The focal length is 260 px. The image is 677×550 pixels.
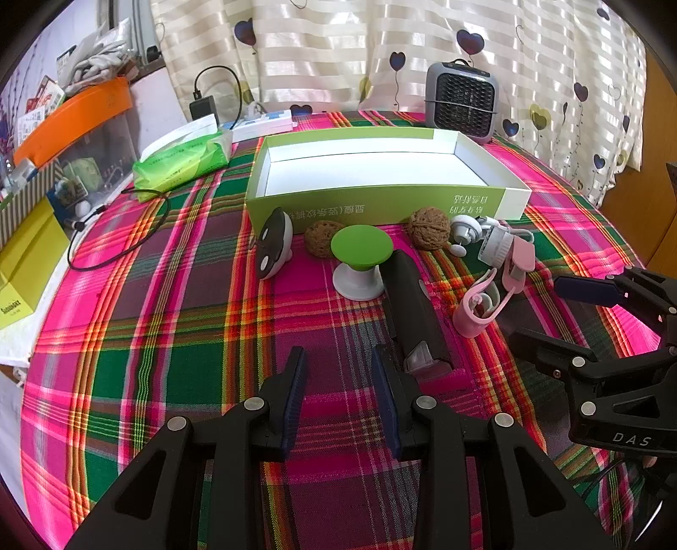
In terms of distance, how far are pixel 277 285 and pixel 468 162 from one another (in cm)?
27.0

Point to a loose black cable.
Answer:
[125,253]

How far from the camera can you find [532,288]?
0.493ft

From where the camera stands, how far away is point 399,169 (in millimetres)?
253

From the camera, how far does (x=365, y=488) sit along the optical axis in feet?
0.28

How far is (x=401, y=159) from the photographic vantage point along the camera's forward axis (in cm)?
27.0

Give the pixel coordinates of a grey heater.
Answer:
(461, 100)

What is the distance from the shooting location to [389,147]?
0.909ft

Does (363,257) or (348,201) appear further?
(348,201)

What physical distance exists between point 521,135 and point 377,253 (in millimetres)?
664

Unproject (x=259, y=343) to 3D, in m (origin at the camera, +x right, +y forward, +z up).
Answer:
(-0.043, 0.134, -0.030)

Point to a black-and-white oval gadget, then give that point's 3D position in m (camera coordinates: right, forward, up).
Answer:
[275, 243], at (-0.037, 0.148, 0.025)

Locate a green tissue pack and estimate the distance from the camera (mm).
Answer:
[182, 163], 253 mm

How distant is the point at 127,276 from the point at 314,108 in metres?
0.46

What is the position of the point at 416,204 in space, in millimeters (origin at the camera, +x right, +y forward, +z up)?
(58, 179, 61)

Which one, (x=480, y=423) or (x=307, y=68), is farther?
(x=307, y=68)

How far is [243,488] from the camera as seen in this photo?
4.4cm

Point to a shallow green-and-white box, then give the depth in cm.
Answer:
(381, 207), 17.9 cm

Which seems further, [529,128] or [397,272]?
[529,128]

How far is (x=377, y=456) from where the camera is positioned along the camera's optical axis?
0.316 ft

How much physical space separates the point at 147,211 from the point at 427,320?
31.4 cm

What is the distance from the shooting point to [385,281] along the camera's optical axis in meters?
0.14

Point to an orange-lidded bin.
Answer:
(72, 119)
